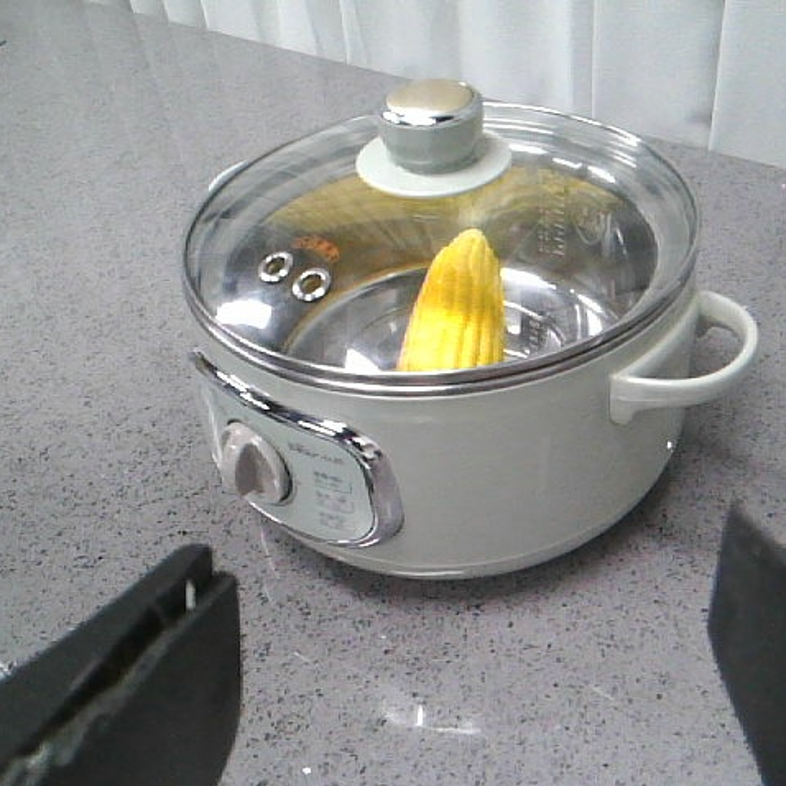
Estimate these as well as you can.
Query: Compared with the knob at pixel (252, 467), which side edge of the frame is the corn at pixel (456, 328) closer to, left or right?
Result: Right.
Query: If a pan meant to centre the knob went the right way but far too far, which edge of the view would the knob drift toward, left or right?
Result: Right.
